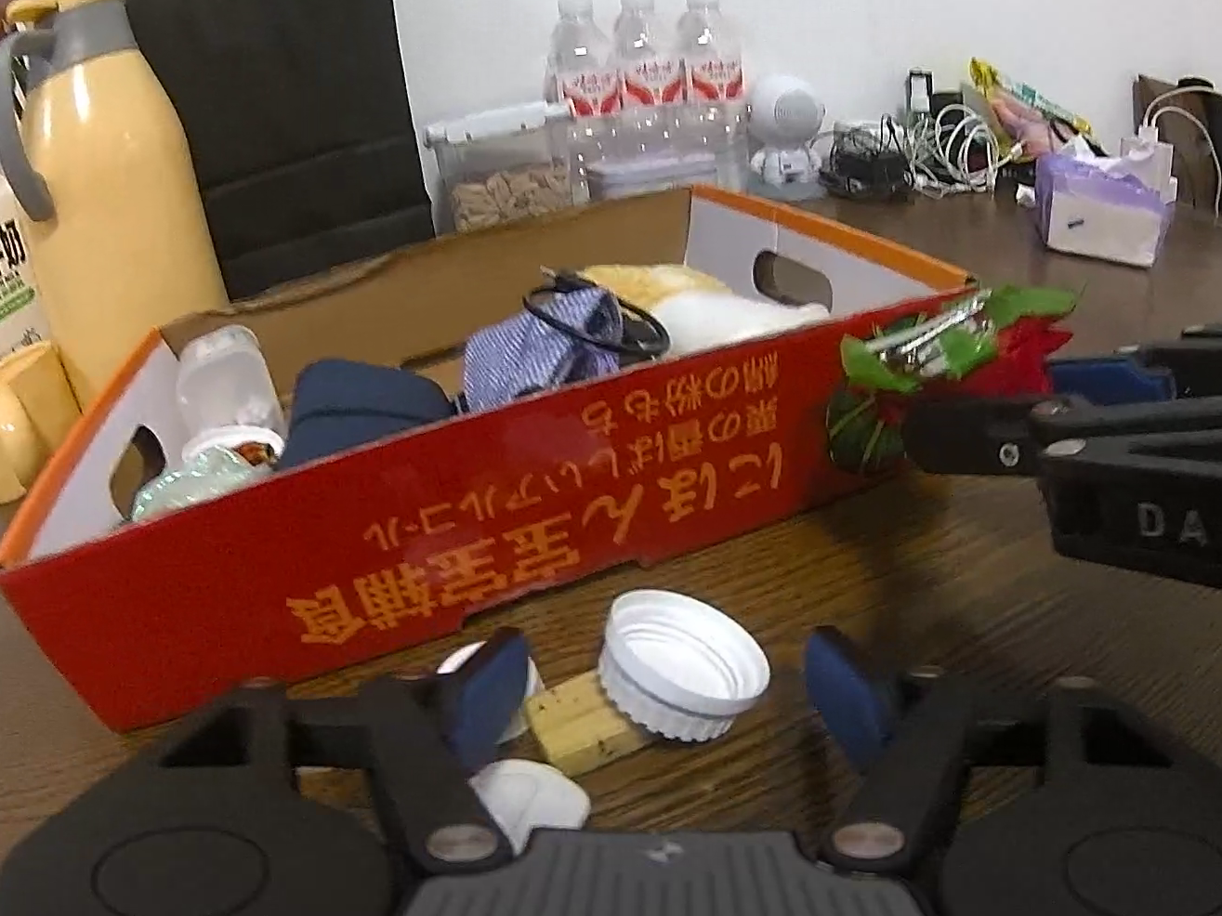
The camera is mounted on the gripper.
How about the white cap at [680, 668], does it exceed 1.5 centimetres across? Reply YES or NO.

YES

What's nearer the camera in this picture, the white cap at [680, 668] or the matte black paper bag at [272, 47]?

I'd say the white cap.

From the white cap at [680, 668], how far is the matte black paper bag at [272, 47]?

Looks like 54.2 centimetres.

